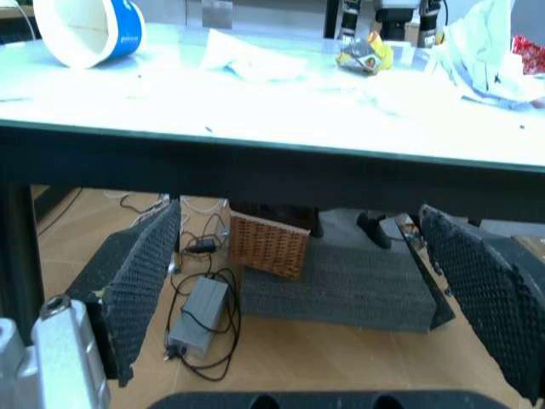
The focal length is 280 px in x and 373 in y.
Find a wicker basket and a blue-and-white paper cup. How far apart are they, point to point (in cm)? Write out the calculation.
Wicker basket: at (269, 246), depth ≈ 105.1 cm
Blue-and-white paper cup: at (86, 33), depth ≈ 34.1 cm
Offset in the image plane ≈ 36.1 cm
Depth offset = 105.1 − 34.1 = 71.0 cm
Straight-line distance = √(offset in the image plane² + depth offset²) = √(36.1² + 71.0²) = 79.7 cm
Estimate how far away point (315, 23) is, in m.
2.334
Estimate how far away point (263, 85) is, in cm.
33.6
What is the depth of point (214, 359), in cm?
95.6
